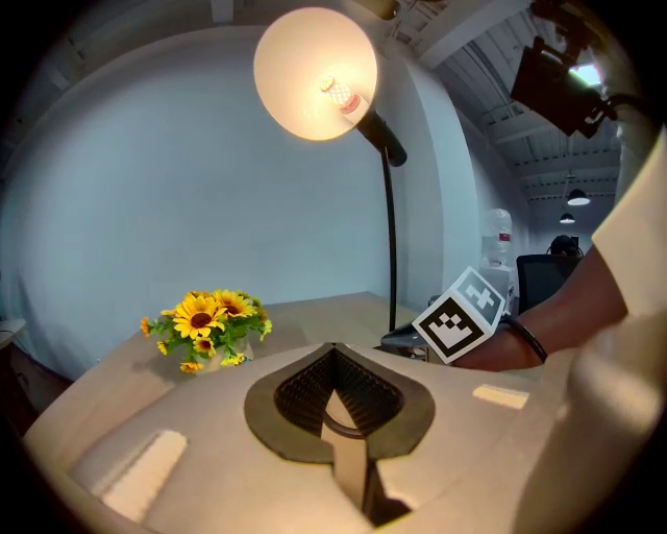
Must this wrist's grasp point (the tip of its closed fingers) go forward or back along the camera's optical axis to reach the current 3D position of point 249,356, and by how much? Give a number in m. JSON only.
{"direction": "forward", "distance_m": 0.167}

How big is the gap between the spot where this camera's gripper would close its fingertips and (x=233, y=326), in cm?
21.0

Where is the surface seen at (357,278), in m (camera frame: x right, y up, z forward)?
(0.131, -0.075, 0.828)

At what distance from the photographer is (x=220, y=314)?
213 millimetres

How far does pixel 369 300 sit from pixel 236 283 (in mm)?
582

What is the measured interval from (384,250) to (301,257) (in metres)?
0.473

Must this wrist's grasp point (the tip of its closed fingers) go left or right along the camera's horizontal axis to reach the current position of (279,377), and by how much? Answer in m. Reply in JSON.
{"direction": "left", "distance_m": 0.033}

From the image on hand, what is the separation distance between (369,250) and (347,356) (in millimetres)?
788

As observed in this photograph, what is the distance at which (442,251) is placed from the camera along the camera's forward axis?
2.447 feet

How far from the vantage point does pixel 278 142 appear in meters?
0.613

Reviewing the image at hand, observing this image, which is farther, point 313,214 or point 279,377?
point 313,214

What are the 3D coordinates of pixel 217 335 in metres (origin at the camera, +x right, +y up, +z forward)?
(-0.175, -0.106, 0.193)

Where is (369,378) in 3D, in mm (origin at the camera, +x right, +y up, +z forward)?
(18, -57, 68)

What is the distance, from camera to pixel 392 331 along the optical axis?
0.830 feet

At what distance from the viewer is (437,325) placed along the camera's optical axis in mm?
144

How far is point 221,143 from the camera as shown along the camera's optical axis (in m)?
0.516

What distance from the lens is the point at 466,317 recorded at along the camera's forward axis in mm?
123

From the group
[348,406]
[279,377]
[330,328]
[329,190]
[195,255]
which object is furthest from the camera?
[329,190]

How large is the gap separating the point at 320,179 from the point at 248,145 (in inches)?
14.99

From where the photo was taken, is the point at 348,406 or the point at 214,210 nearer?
the point at 348,406

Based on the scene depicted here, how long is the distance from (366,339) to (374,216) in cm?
66.8

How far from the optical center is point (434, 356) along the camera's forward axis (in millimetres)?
169

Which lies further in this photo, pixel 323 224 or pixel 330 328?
pixel 323 224

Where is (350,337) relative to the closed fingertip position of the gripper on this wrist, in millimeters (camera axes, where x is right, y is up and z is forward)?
(37, -139, 283)

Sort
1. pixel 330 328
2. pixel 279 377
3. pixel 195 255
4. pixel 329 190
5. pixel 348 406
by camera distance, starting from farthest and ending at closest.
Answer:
pixel 329 190 > pixel 195 255 > pixel 330 328 > pixel 348 406 > pixel 279 377

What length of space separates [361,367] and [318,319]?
1.460 feet

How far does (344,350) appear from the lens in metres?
0.094
